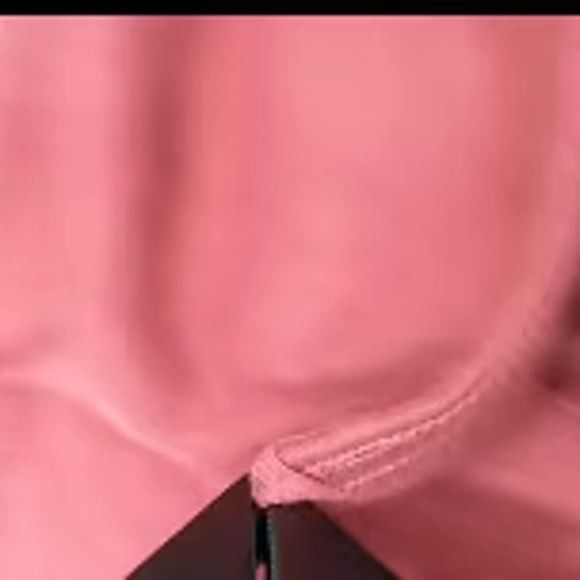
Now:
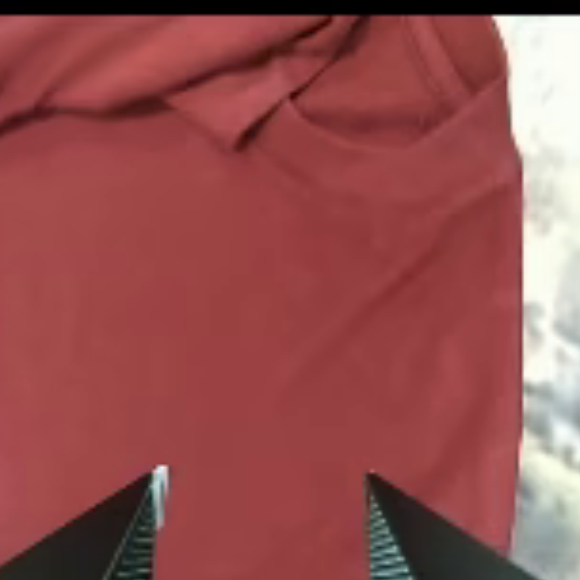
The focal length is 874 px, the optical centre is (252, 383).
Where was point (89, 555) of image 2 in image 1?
on the gripper
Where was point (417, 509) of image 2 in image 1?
on the gripper
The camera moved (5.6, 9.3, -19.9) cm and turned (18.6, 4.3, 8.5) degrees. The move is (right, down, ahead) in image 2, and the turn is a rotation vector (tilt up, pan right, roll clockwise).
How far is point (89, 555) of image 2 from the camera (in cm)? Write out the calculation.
Same point in image 1: it moves with the camera, so can't triangulate
Depth ≈ 15.3 cm
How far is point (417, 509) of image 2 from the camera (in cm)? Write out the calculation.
Same point in image 1: it moves with the camera, so can't triangulate
Depth ≈ 17.6 cm
